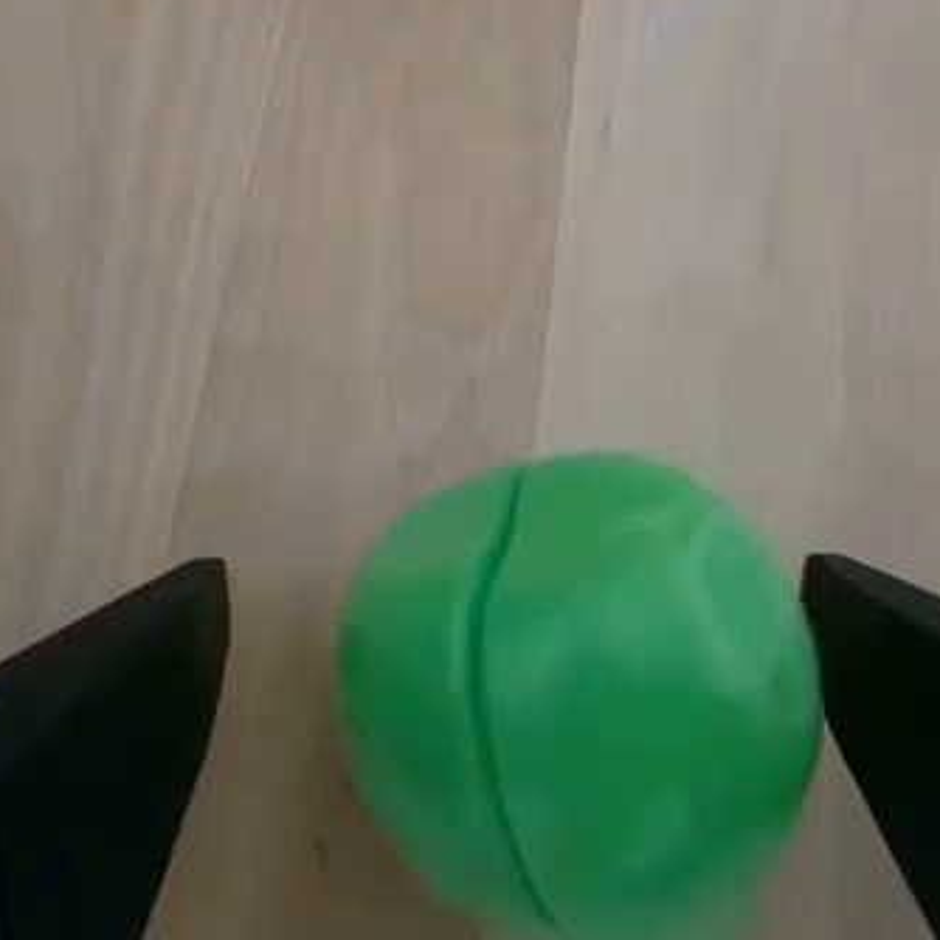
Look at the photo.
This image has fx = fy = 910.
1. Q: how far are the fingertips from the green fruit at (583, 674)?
about 0.029 m
